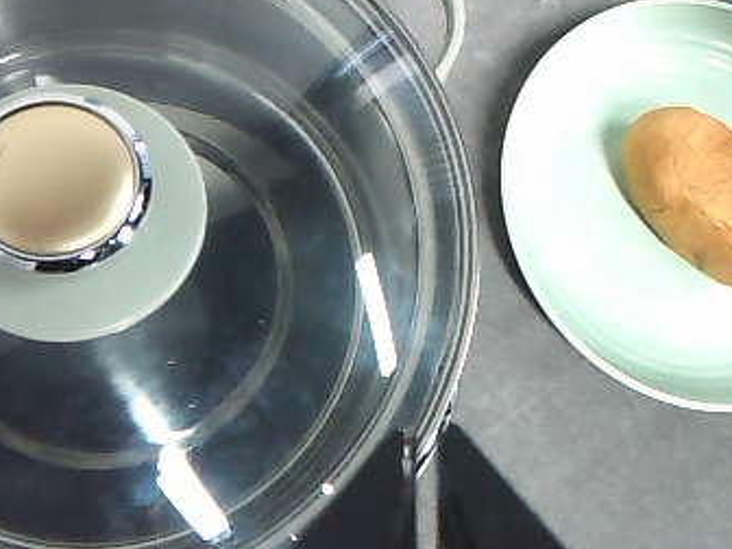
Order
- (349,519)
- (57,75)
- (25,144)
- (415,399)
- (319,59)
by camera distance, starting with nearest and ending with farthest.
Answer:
(349,519), (25,144), (415,399), (319,59), (57,75)

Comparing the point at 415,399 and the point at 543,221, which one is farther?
the point at 543,221

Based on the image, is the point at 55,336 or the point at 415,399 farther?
the point at 415,399

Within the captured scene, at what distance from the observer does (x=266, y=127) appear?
0.41m

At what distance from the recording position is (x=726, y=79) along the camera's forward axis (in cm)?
50.2

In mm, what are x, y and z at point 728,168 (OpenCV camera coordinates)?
(167, -49, 444)

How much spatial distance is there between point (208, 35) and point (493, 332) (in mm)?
187

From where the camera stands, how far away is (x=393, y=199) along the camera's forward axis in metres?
0.36

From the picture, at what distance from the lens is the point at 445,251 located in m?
0.32

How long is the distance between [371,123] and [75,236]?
0.13 metres

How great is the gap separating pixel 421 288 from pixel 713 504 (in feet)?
0.73

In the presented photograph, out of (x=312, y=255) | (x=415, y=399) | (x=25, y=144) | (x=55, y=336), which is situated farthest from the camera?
(x=312, y=255)

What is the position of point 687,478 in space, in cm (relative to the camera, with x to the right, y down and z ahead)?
(15.0, 9.5, 46.0)

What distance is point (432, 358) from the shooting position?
1.029 feet

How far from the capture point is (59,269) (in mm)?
248

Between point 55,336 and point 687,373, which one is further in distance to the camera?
point 687,373

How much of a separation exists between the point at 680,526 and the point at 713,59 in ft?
0.78

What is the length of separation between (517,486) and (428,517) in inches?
13.86

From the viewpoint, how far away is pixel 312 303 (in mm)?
410

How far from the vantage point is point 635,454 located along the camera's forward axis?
0.46 m

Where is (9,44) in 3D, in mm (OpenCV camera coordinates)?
(-126, -82, 360)

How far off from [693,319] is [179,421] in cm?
24.7

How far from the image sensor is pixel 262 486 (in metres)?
0.38
